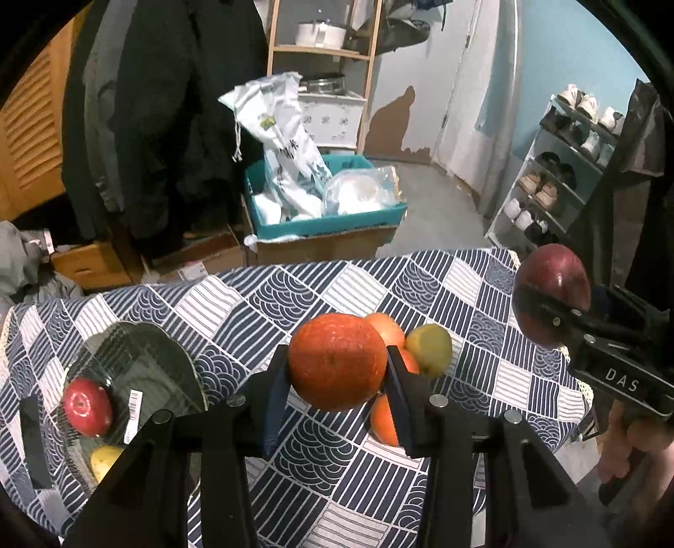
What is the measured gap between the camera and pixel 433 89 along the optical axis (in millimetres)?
1250

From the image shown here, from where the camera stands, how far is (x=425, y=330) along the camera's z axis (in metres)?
0.290

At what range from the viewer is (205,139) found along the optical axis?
445 mm

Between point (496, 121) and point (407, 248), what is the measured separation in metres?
1.146

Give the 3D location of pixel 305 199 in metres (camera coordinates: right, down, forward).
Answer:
(-0.066, -0.186, 0.544)

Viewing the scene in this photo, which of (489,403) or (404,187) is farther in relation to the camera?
(404,187)

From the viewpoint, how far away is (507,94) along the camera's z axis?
911 mm

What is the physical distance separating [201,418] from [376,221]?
0.547 metres

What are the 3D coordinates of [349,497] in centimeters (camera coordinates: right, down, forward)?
(1.5, 21.8, 19.8)

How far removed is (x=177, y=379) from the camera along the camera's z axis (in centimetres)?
25.1

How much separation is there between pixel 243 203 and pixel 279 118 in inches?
8.42

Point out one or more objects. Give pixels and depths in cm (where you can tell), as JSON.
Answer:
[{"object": "red apple", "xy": [87, 406]}, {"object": "tablecloth", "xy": [261, 304], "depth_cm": 32.7}, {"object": "orange", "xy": [337, 361], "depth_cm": 9.6}, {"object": "yellow fruit", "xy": [105, 462]}, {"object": "glass plate", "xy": [139, 363]}]

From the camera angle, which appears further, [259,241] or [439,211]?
[439,211]

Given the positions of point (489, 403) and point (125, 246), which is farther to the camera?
point (125, 246)

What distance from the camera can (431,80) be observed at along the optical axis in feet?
3.929

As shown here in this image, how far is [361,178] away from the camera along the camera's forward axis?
548mm

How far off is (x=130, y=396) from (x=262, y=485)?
0.198 m

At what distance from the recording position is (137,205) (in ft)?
1.294
